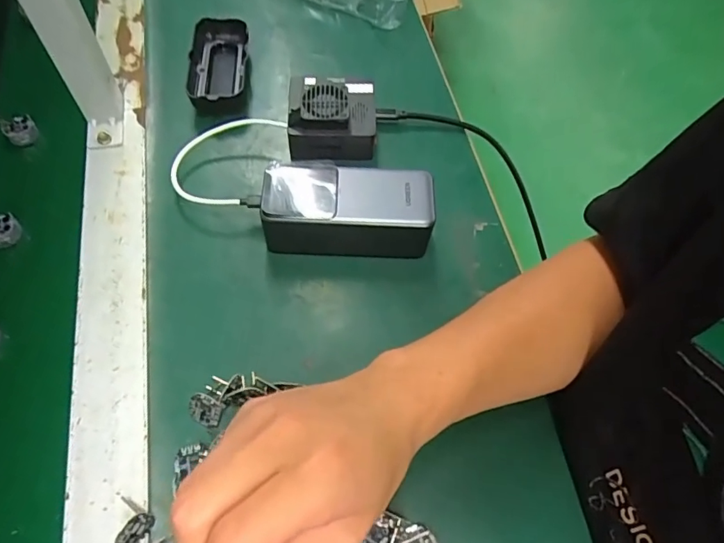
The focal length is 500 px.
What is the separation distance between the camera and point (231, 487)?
0.634 ft

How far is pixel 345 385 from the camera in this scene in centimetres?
25.3

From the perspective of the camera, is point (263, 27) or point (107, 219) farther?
point (263, 27)

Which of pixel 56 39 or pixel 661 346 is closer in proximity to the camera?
pixel 661 346

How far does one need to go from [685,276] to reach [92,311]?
1.257ft

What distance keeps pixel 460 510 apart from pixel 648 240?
21.0cm

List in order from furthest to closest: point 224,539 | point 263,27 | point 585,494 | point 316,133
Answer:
point 263,27 > point 316,133 > point 585,494 > point 224,539

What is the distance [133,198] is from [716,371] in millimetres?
414

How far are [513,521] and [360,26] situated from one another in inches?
18.90

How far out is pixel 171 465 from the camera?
0.323 metres

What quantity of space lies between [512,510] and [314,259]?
23.0 cm

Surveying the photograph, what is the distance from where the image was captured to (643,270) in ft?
0.932

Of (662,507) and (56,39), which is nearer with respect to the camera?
(662,507)

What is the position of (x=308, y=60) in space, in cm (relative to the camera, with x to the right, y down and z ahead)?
(-5.4, -21.3, 50.1)

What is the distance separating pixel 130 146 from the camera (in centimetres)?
43.7

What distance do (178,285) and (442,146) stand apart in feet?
0.862

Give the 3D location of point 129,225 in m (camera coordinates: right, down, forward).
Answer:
(-0.188, -0.037, 0.403)

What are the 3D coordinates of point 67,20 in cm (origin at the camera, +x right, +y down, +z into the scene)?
(-21.5, -18.4, 36.4)

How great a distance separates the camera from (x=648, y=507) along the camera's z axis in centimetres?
28.4

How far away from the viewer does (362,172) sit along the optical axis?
0.381m

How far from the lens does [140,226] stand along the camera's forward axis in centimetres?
40.3

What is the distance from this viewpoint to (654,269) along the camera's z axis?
27.7 cm

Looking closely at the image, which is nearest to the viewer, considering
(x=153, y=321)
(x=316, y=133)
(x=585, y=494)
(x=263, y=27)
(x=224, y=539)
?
(x=224, y=539)
